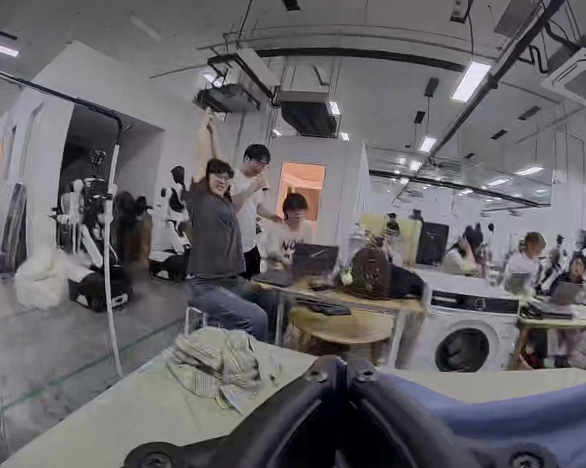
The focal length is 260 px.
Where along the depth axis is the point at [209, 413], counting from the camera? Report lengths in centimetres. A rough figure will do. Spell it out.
fifty-nine centimetres
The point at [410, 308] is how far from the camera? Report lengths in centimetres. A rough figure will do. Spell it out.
one hundred twenty-six centimetres
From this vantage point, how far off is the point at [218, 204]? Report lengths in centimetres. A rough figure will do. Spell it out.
one hundred sixty-four centimetres
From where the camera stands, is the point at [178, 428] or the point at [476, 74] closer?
the point at [178, 428]
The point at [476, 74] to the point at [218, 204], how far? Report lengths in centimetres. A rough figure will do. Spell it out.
three hundred sixty-three centimetres
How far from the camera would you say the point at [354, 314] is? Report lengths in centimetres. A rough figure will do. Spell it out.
one hundred ninety centimetres
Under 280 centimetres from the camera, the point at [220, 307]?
yep
